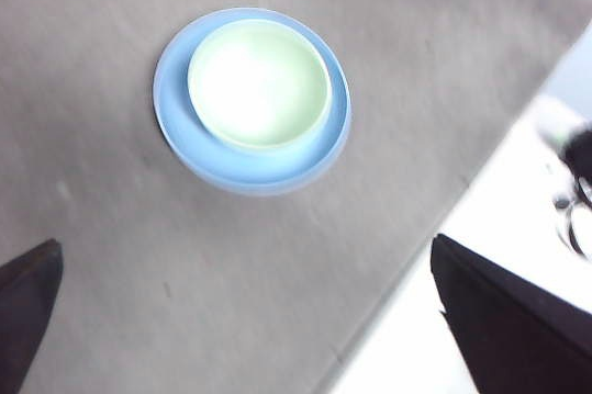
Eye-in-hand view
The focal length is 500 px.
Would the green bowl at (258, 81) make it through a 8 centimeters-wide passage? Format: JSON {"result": false}
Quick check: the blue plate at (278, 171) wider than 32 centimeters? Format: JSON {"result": false}
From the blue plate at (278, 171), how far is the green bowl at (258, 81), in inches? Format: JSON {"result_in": 4.1}
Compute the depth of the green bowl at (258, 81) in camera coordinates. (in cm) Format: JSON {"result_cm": 53.6}
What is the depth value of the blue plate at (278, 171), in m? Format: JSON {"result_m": 0.499}
